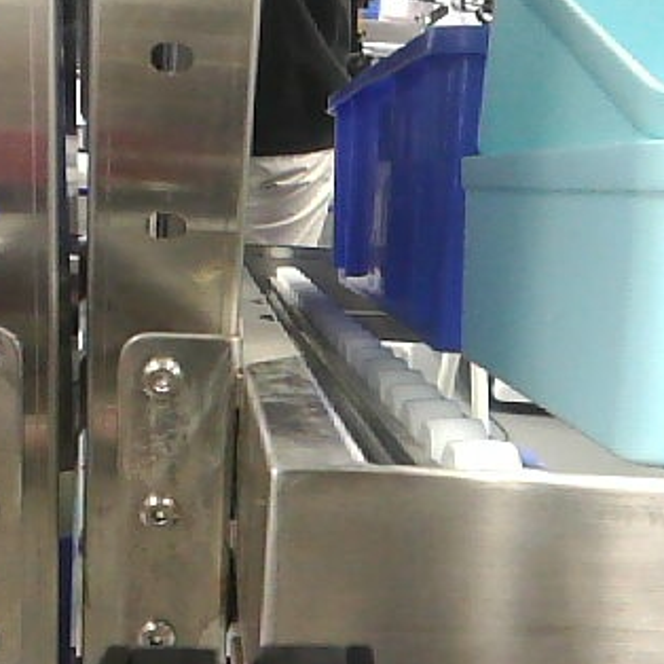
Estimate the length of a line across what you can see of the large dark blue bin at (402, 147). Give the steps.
Actual size: about 16.3 cm
Edges: (387, 309), (412, 43)
Size in the image = sqrt((412 - 387)^2 + (309 - 43)^2) = 267 px
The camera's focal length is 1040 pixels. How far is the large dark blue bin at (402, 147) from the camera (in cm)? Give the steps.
Depth = focal length * actual size / size in the image = 1040 * 16.3 / 267 = 63.5 cm
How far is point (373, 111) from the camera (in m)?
0.750
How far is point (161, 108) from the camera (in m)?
0.315
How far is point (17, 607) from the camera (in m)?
0.366
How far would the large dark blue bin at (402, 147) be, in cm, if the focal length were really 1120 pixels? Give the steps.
Depth = focal length * actual size / size in the image = 1120 * 16.3 / 267 = 68.4 cm
